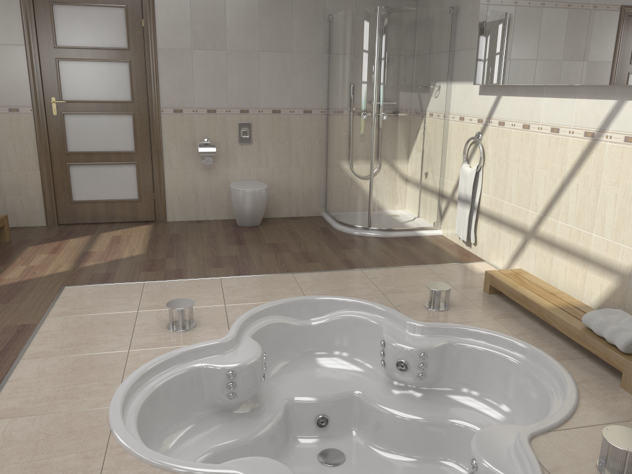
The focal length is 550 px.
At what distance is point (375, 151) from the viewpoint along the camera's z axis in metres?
4.68

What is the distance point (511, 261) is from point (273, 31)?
2.95m

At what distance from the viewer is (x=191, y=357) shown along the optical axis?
270 cm

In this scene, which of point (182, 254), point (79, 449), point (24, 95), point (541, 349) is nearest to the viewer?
point (79, 449)

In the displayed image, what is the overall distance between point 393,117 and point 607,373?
2.70m

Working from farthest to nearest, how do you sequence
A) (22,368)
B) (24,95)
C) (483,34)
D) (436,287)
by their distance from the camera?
(24,95) → (483,34) → (436,287) → (22,368)

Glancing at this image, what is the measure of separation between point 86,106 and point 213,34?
129cm

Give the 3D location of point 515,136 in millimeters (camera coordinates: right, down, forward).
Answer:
(1364, -685, 3739)

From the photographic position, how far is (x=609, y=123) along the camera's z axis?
9.50ft

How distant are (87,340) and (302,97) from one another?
3232 mm

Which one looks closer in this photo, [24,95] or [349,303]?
[349,303]

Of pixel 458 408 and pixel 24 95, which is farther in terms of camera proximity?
pixel 24 95

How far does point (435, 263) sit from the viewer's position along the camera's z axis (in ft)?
13.5

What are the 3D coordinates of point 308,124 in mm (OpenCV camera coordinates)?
(-75, -1092, 5306)

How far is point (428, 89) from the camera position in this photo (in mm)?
4574

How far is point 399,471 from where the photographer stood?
2.83 metres

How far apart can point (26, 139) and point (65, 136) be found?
323 millimetres

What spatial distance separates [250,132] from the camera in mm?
5198

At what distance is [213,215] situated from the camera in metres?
5.34

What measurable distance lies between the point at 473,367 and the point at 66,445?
2000mm

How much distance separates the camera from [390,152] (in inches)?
183

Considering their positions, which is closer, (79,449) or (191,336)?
(79,449)

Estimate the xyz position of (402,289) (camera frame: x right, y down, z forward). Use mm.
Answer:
(562, 345, 3575)
